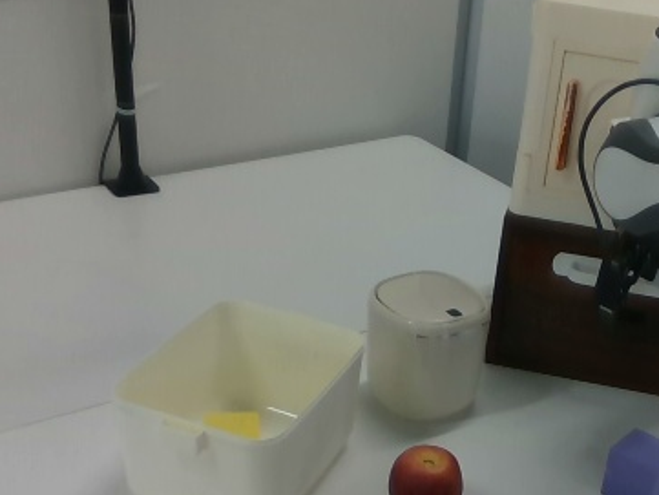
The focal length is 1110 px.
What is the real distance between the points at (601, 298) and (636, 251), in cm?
6.4
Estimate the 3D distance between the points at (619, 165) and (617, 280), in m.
0.227
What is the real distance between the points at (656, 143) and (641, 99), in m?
0.132
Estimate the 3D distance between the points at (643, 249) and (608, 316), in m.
0.088
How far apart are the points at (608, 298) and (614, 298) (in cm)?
1.2
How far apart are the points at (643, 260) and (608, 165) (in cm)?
24.1
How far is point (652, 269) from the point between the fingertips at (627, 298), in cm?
4.8
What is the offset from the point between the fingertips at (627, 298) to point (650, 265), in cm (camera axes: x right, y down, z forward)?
2.9, -3.9, 0.6
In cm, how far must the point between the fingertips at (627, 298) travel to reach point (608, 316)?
5.7
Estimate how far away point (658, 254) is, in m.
1.287
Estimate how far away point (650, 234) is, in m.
1.171
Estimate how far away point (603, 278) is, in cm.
119.8
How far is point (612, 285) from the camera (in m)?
1.196
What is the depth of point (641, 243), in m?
1.182
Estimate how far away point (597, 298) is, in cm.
121.9
